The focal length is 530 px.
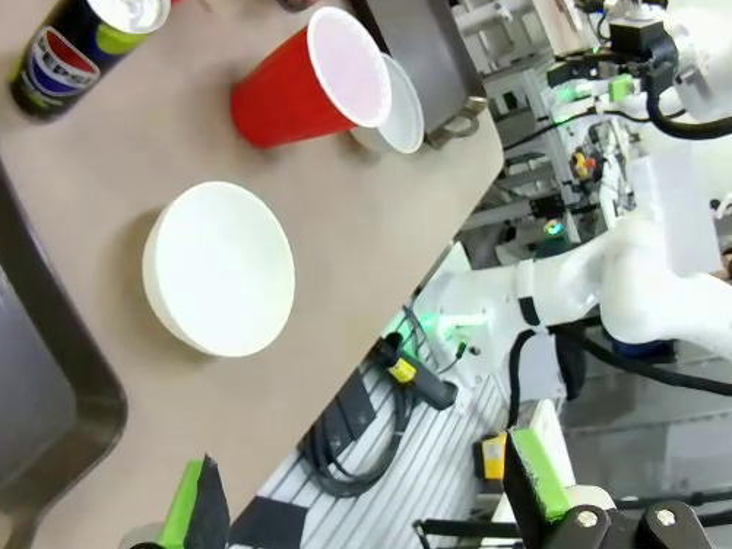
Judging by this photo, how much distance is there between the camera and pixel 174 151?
1.264 ft

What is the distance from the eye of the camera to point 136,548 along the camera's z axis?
8.6 centimetres

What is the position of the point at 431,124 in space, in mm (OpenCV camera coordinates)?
(90, -199, 686)

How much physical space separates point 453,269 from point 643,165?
3.843ft

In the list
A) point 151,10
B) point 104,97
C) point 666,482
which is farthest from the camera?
point 666,482

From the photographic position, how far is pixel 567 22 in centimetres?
182.0

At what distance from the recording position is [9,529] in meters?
0.219

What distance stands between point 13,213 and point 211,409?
204 mm

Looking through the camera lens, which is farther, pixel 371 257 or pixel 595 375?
pixel 595 375

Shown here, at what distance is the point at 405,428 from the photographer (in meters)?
0.732

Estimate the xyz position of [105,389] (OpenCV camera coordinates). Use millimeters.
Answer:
(-151, 69, 280)

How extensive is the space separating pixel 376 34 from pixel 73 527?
0.607 meters

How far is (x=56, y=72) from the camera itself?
0.806 ft

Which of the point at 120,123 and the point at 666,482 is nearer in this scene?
the point at 120,123

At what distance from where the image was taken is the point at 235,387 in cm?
39.9

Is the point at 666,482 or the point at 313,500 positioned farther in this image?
the point at 666,482

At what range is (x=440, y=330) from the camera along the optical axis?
2.631 ft

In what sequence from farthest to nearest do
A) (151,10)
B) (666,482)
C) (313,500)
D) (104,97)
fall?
(666,482) → (313,500) → (104,97) → (151,10)

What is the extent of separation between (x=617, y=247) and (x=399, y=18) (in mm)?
443

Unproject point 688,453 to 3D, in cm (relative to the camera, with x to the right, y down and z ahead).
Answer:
(163.5, 89.9, 222.0)

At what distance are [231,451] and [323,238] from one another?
223mm

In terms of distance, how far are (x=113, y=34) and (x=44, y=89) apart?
69 mm

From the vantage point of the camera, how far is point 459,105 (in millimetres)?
762
